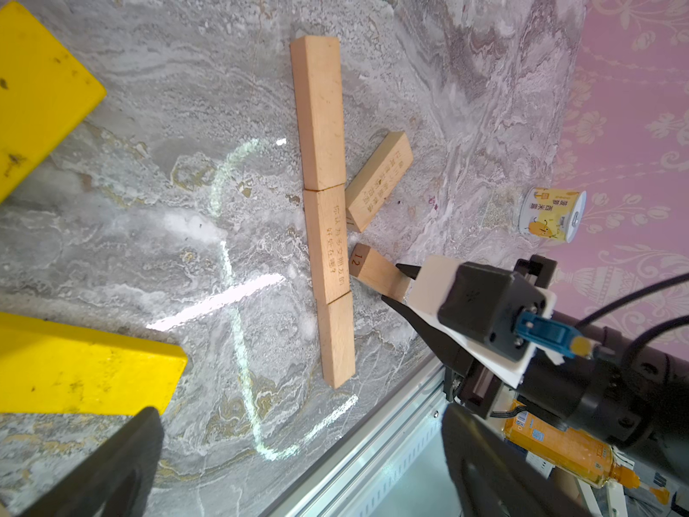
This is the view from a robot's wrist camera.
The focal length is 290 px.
Input: Estimate the distance between the fingertips and the tan wood building block near x=381, y=173. Report lengths in inches. Use a full sentence.
Output: The gap between the jaw tips and the tan wood building block near x=381, y=173 is about 6.5 in.
Input: Estimate the distance between the fingertips and the plain wooden bar near x=373, y=270. Report lengths in inches. Use a full sentence.
Output: The gap between the jaw tips and the plain wooden bar near x=373, y=270 is about 5.9 in.
